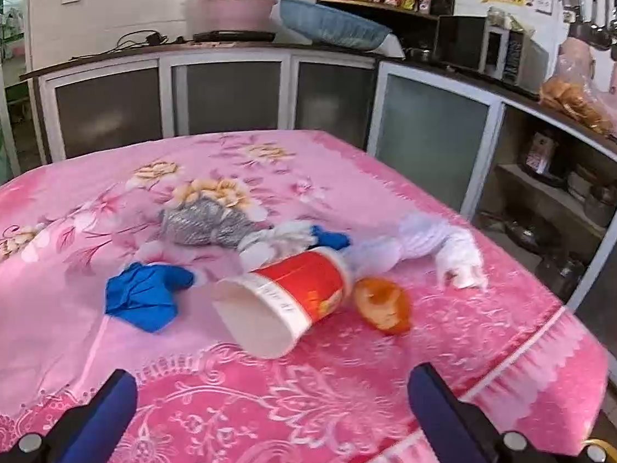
With the gripper opened to 93 millimeters, will the orange scrap at (x=383, y=307) fit between the fingers?
A) Yes
B) No

A

Given the crumpled blue wrapper at (x=143, y=296) and the counter at (x=217, y=53), return the one closer to the camera.
A) the crumpled blue wrapper
B) the counter

A

Which sits further from the lens, the red paper cup at (x=286, y=296) or the orange scrap at (x=383, y=307)?
A) the red paper cup
B) the orange scrap

B

